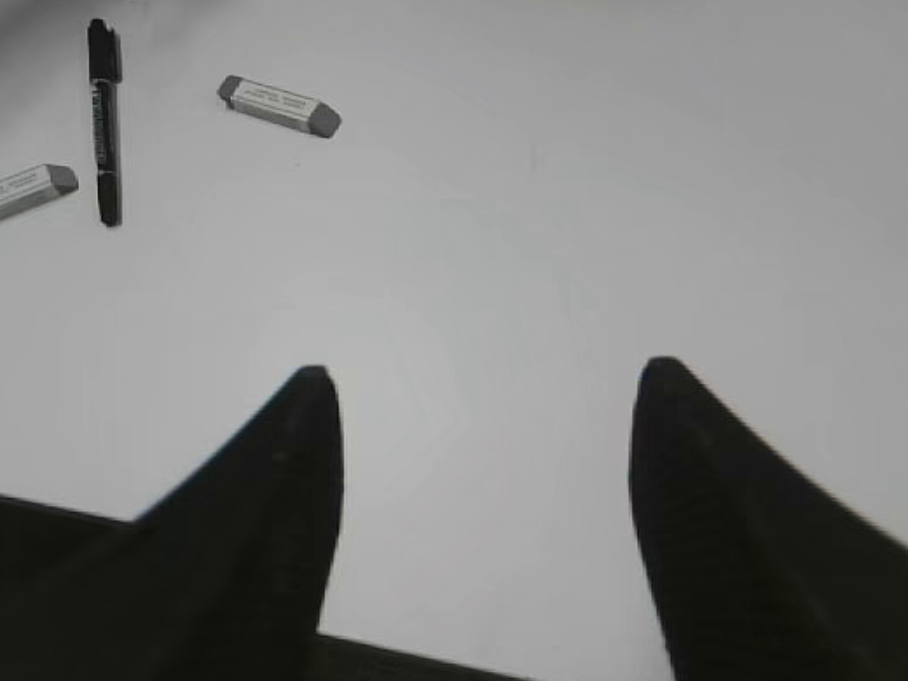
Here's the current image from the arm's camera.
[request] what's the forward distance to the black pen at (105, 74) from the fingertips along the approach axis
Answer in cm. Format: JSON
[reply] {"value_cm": 36.7}
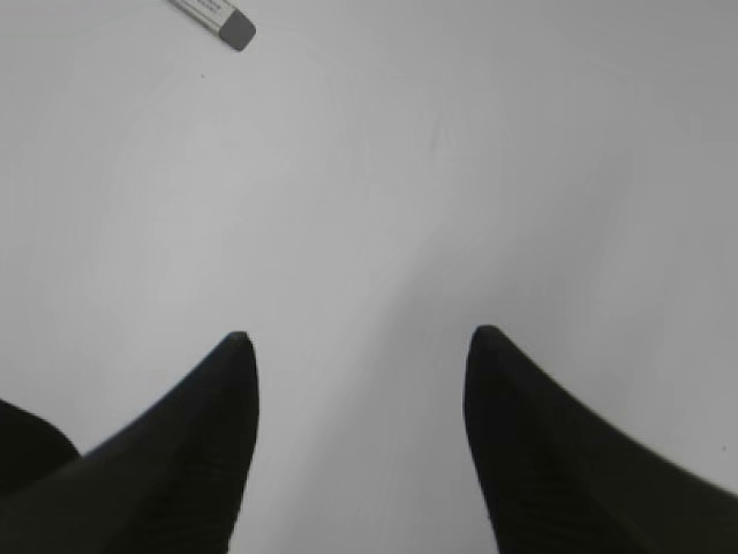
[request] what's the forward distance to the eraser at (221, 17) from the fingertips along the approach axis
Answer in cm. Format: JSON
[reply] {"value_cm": 20.4}
